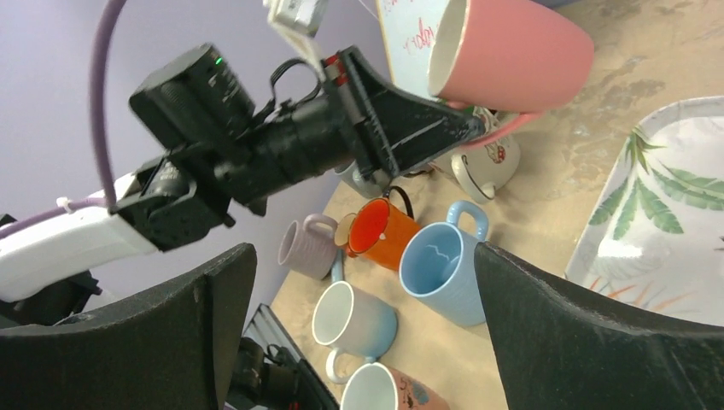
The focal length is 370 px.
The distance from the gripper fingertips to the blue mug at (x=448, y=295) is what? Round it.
Close to 26 cm.
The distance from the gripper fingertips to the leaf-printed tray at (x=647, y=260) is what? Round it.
Close to 30 cm.
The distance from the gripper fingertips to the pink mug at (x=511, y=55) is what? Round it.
Close to 18 cm.
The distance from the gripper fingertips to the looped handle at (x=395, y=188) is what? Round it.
Close to 43 cm.
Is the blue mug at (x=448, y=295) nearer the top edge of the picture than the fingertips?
No.
